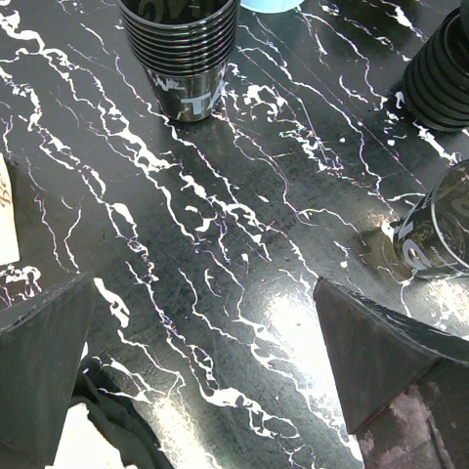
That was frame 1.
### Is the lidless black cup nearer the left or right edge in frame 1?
Right

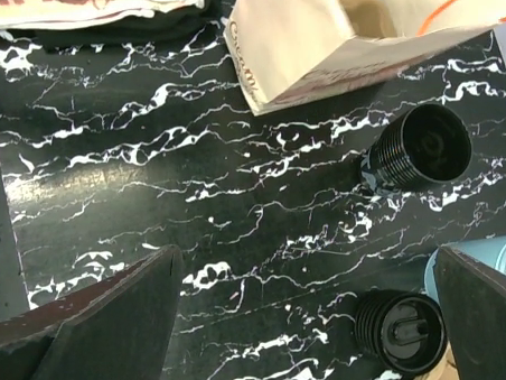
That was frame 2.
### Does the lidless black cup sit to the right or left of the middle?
Right

